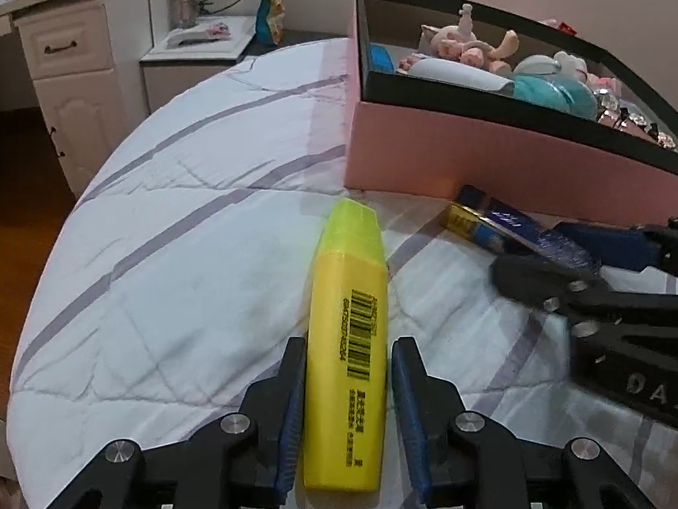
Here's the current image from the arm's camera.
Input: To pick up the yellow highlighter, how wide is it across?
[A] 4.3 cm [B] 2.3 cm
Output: B
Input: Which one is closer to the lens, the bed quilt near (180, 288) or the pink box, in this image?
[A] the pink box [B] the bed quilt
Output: B
